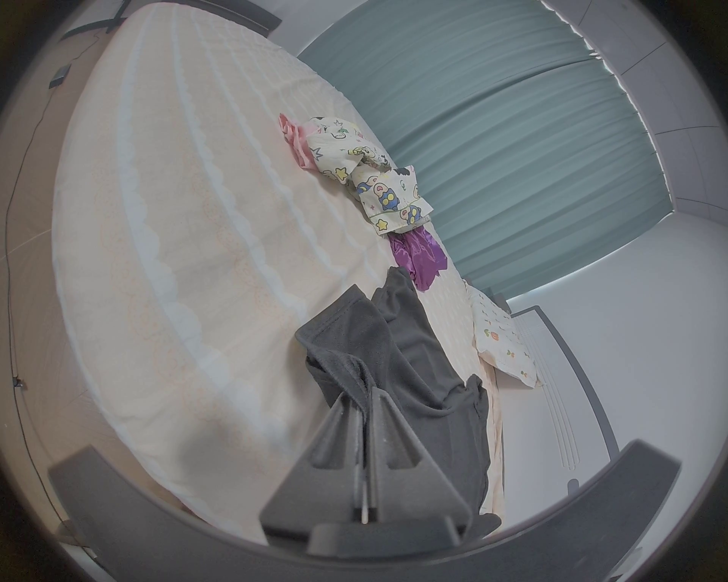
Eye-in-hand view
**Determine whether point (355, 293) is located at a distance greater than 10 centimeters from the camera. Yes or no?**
yes

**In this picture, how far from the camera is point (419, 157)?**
~134.4 centimeters

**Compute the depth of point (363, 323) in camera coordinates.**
~18.0 centimeters

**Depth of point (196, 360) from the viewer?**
~8.7 centimeters

